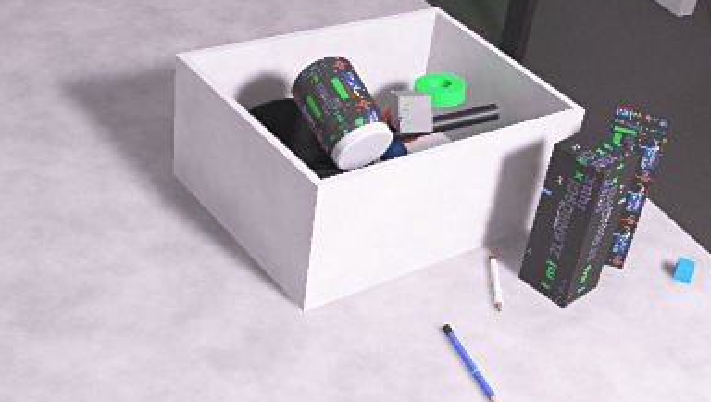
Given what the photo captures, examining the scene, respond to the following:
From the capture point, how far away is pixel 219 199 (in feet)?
4.29

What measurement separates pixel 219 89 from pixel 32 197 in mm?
269

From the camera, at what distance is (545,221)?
1.24 m

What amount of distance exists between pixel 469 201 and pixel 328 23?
0.63 meters

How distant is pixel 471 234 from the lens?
1321mm

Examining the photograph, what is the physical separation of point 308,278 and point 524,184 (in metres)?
0.32

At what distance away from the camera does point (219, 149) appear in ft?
4.17

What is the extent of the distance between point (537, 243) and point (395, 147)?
10.72 inches

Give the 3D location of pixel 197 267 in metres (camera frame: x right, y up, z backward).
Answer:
(-0.179, -0.077, -1.249)

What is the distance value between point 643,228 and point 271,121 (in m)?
0.52

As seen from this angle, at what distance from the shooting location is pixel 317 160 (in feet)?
4.74

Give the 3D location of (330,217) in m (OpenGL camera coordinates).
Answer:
(-0.026, -0.018, -1.147)

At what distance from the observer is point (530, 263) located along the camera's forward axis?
127.8 cm

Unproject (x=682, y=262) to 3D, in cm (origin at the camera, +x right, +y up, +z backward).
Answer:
(41.9, -7.8, -133.3)

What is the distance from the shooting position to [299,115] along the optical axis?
1.41 metres

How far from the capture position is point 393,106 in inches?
52.21

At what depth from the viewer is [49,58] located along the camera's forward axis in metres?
1.59
